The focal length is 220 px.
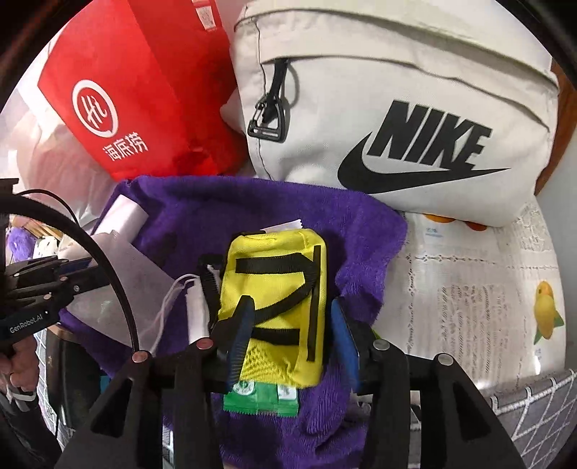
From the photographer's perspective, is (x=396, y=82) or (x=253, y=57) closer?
(x=396, y=82)

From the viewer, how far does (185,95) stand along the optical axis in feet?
0.459

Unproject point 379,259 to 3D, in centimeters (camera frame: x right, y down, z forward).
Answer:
(5.1, 0.8, 12.5)

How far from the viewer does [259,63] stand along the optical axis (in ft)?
0.415

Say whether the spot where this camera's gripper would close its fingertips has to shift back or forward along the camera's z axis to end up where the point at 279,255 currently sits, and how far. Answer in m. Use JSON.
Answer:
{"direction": "forward", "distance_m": 0.019}

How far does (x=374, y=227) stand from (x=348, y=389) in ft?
0.345

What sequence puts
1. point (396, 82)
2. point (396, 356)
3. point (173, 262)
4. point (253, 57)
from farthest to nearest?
point (173, 262) > point (253, 57) > point (396, 82) > point (396, 356)

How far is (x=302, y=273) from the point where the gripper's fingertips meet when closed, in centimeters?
2.3

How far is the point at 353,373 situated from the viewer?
6.9 centimetres

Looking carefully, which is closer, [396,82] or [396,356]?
[396,356]

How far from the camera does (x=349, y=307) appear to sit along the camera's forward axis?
0.341 feet

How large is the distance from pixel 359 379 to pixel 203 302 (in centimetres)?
12.4

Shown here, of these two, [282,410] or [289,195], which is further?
[289,195]

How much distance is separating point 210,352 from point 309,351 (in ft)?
0.206

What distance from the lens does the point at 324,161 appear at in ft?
0.499

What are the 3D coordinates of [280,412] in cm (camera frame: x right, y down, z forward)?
(-0.9, 11.1, 11.8)

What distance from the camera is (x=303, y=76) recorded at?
0.118 metres

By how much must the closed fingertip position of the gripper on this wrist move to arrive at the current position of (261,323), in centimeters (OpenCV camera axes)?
(-2.1, 1.2, 0.2)

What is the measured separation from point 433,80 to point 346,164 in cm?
9.1

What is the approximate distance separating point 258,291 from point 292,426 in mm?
96

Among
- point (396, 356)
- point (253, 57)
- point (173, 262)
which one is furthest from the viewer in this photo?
point (173, 262)

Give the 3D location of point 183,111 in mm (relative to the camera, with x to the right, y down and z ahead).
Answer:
(-93, -114, 147)

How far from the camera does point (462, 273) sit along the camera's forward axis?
148mm

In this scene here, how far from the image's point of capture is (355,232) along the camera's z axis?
0.488 ft

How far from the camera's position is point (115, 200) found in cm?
22.1

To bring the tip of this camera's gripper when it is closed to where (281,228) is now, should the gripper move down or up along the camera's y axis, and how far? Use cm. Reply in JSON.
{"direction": "up", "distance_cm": 5.0}

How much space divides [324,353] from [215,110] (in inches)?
8.83
